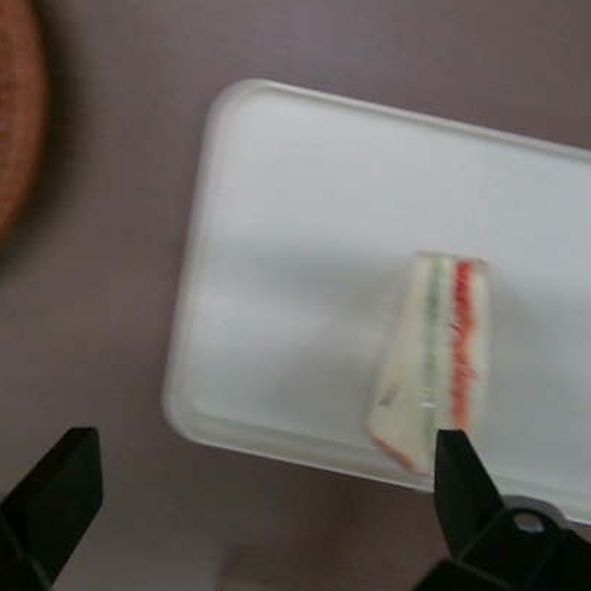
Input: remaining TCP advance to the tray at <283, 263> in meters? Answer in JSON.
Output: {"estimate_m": 0.244}
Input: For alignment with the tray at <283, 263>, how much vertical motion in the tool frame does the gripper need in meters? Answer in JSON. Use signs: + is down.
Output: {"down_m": -0.006}
